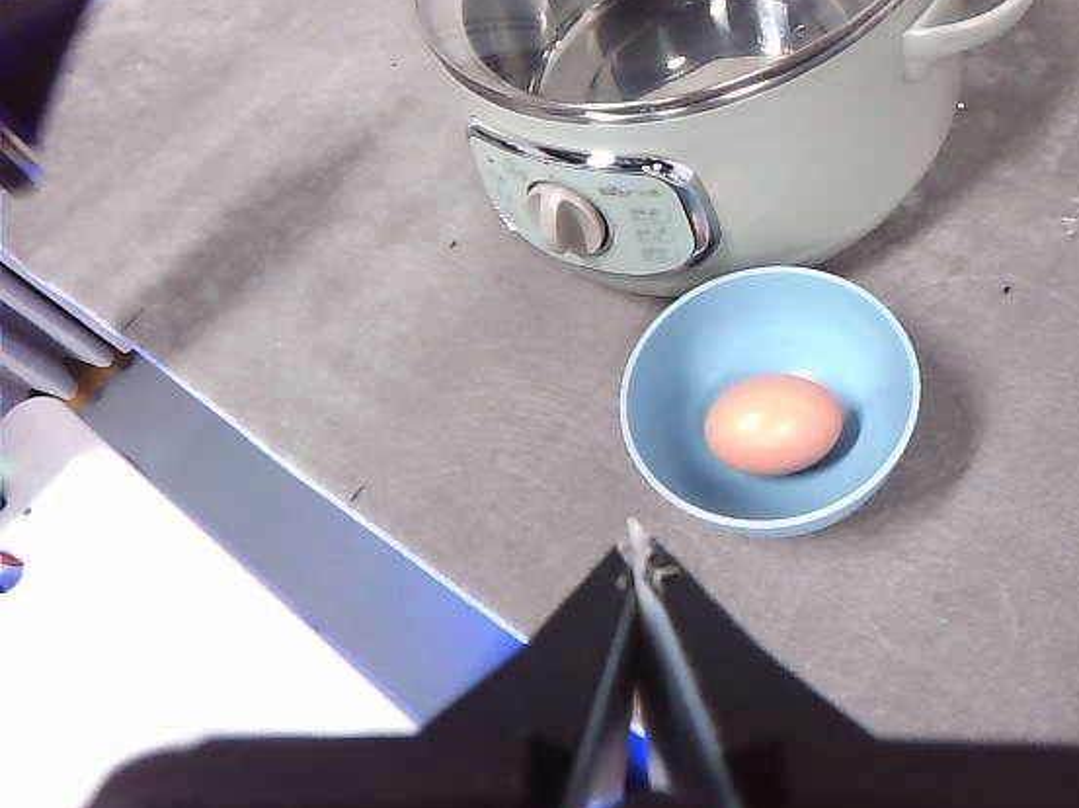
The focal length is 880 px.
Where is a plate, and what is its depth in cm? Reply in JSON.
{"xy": [662, 350], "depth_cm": 38.2}
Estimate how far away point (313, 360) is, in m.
0.50
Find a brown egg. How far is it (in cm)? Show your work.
Position in the image: (775, 424)
Edge pixels: (703, 424), (841, 424)
Apparent size = 841 - 703 = 138 px
Physical size ≈ 5.8 cm
Distance from the camera = focal length · physical size / apparent size = 880 · 5.8 / 138 = 37.0 cm
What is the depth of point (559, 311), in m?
0.47
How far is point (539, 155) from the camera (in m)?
0.37
